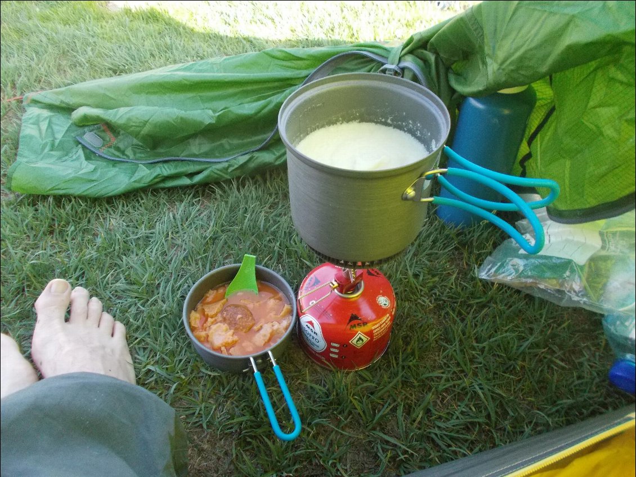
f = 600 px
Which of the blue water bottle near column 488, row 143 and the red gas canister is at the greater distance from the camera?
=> blue water bottle
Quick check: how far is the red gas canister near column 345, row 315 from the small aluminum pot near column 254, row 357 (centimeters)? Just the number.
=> 10.4
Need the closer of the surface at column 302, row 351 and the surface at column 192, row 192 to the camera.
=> surface at column 302, row 351
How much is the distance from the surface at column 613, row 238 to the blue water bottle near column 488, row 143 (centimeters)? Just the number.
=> 17.9
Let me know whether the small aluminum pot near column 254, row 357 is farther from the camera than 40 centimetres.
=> Yes.
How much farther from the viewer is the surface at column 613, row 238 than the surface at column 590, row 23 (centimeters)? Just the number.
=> 9.7
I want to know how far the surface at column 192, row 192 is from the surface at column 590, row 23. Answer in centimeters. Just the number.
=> 54.4
